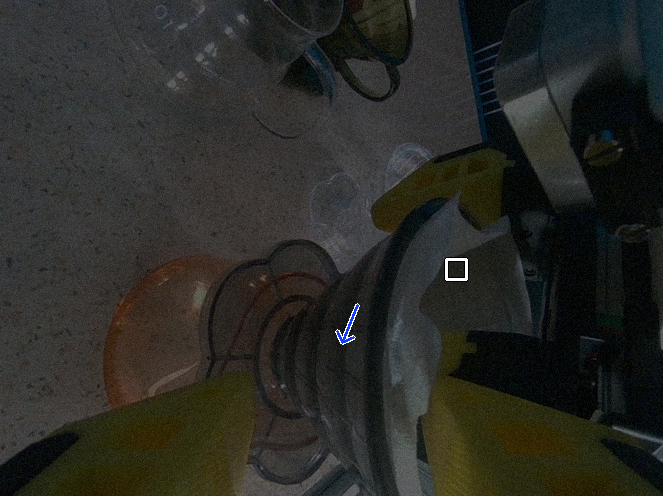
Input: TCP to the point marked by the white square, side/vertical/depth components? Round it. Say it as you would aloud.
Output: four centimetres right, one centimetre up, four centimetres forward
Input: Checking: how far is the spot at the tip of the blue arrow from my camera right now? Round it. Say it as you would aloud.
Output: ten centimetres
